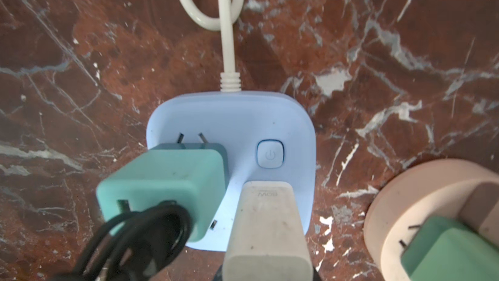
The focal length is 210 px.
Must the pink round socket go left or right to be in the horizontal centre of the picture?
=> left
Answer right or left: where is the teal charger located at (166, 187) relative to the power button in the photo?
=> left
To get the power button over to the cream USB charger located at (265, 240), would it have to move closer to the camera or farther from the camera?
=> closer
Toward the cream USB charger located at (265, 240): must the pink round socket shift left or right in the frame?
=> left
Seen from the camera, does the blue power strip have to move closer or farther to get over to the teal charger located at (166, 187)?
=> closer
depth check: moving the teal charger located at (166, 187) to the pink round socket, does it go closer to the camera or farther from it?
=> farther
